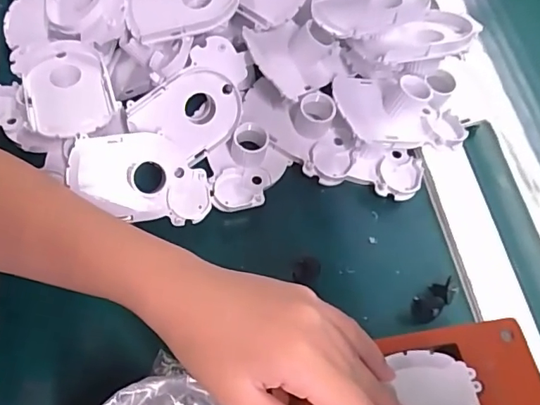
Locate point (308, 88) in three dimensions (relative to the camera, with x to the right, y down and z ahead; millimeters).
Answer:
(28, -88, 397)

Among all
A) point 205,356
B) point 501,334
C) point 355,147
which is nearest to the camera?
point 205,356

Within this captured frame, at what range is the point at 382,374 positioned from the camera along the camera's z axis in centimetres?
28.0

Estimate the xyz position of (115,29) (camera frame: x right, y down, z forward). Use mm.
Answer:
(-118, -132, 371)

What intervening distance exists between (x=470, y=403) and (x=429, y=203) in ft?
0.562

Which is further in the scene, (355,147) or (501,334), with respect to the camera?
(355,147)

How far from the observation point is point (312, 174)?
392 millimetres

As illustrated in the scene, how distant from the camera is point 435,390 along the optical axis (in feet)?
0.942

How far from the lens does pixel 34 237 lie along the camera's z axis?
0.266 m

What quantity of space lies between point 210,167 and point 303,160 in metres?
0.072

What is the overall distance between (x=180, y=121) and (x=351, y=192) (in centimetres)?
14.7

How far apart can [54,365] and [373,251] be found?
0.248m

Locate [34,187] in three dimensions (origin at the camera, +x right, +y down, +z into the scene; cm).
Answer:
(-14.9, -1.0, 29.8)

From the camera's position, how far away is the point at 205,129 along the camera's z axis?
0.387 meters

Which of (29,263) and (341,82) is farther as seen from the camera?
(341,82)

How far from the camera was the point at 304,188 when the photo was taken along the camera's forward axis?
405 mm

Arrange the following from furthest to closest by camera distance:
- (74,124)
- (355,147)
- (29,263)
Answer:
1. (355,147)
2. (74,124)
3. (29,263)

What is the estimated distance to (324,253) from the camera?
15.25 inches

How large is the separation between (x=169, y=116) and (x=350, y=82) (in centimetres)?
15.0

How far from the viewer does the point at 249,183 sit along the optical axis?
392mm

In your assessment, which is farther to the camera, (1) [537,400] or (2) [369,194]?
(2) [369,194]

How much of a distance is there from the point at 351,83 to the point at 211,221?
0.522ft

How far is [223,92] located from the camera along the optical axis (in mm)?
386
